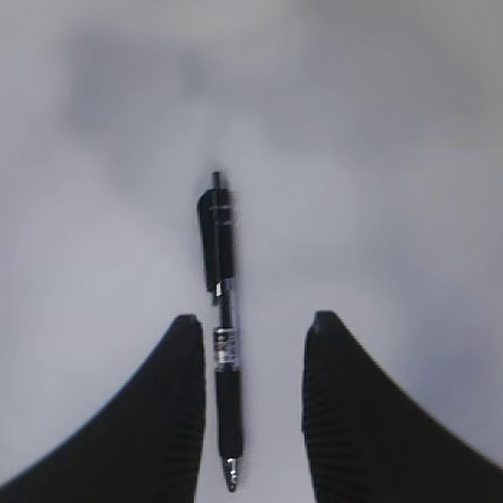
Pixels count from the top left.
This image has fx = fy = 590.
Query: Looking through the gripper camera, what's the vertical distance between the gripper's aim line and the slim black click pen near (219, 339)? Tell me briefly.
Result: That's 0.095 meters down, gripper frame.
Query: Please say if the slim black click pen near (219, 339) is on the left or right of the tool. Tell me briefly.
Result: Left for the slim black click pen near (219, 339).
Query: How far forward is the slim black click pen near (219, 339), measured from the fingertips along where the gripper points? Tell me briefly.
Result: Something like 0.123 meters.
